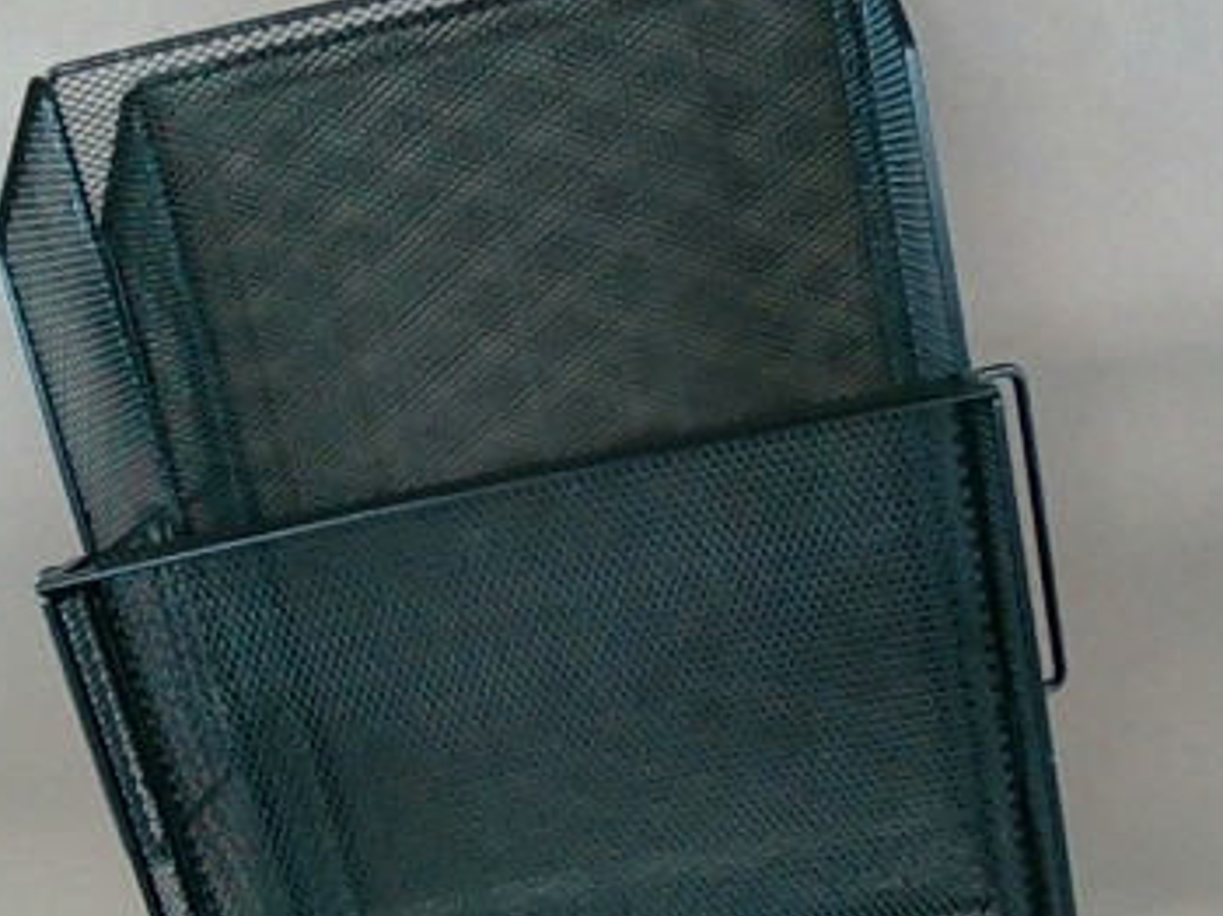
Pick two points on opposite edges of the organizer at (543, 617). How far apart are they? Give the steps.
Actual size ~ 25.8 cm
Edge pixels: (61, 653), (1030, 474)
Size in pixels = sqrt((1030 - 61)**2 + (653 - 474)**2) = 985 px
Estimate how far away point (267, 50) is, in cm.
44.2
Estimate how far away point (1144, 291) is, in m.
0.47
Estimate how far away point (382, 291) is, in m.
0.48
